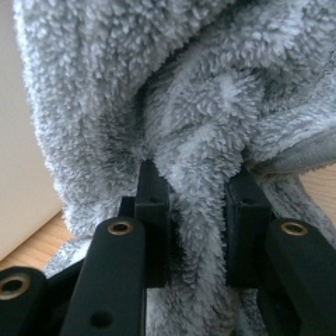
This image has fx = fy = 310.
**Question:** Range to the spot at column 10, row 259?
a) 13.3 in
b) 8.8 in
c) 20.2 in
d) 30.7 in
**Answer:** b

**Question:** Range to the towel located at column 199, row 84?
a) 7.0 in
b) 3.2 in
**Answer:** b

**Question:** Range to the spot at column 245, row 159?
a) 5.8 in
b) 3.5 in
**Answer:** b

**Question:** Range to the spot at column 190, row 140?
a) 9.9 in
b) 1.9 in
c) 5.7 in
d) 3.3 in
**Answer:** d

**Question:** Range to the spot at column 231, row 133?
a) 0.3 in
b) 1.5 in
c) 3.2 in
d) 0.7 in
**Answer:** c

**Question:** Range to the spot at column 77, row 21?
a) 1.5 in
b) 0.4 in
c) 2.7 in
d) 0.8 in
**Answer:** c

